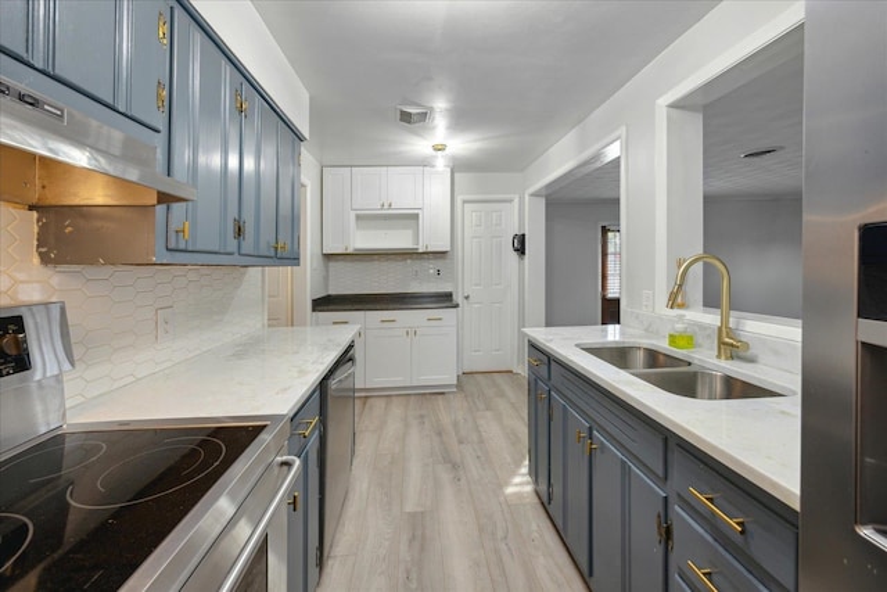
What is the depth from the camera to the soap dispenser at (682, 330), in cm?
187.0
